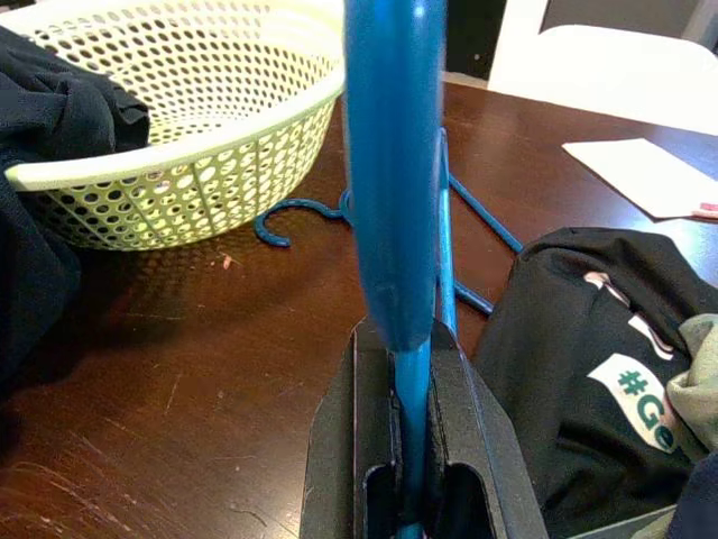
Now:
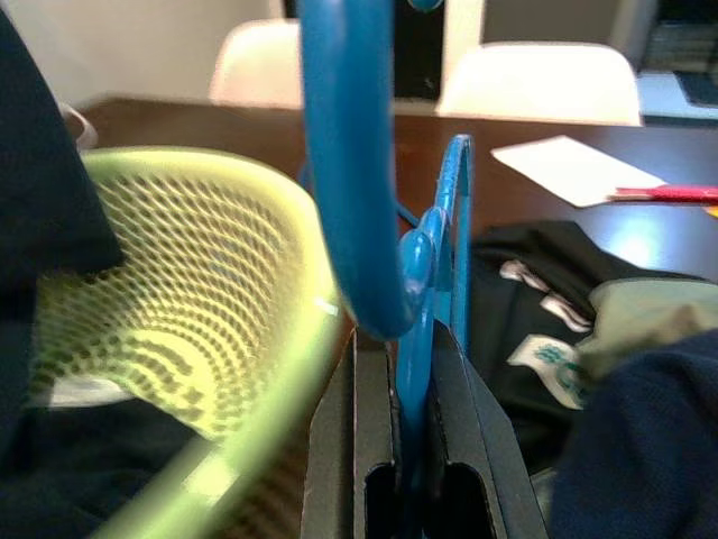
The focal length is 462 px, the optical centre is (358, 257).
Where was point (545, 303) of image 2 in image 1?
[634, 323]
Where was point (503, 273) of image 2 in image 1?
[587, 279]
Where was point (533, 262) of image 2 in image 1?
[618, 275]
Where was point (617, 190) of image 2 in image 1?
[702, 206]
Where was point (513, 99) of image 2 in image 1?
[586, 89]
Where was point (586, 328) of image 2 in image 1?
[672, 356]
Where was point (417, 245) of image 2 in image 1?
moved
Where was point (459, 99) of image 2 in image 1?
[527, 80]
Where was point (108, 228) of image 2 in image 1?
hidden
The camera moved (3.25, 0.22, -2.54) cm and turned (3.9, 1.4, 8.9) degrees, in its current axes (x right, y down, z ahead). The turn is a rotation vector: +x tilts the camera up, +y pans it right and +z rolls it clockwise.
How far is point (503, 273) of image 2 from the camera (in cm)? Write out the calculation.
Match in image 1: (587, 279)
Lens distortion: small
Corrected for the turn = (587, 279) rotated by (-3.9, -1.4, -8.9) degrees = (577, 275)
Disparity in x = 577 - 503 = 74 px
Pixels from centre = 577 - 358 = 219 px
Depth = (focal length · move right - pixels from centre · move ahead) / disparity = (462 · 3.25 - 219 · (-2.54)) / 74 = (1501.5 - (-556.26)) / 74 = 2057.76 / 74 = 27.8 cm
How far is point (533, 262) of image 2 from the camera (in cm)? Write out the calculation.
Match in image 1: (618, 275)
Lens distortion: small
Corrected for the turn = (618, 275) rotated by (-3.9, -1.4, -8.9) degrees = (606, 267)
Disparity in x = 606 - 533 = 73 px
Pixels from centre = 606 - 358 = 248 px
Depth = (focal length · move right - pixels from centre · move ahead) / disparity = (462 · 3.25 - 248 · (-2.54)) / 73 = (1501.5 - (-629.92)) / 73 = 2131.42 / 73 = 29.2 cm
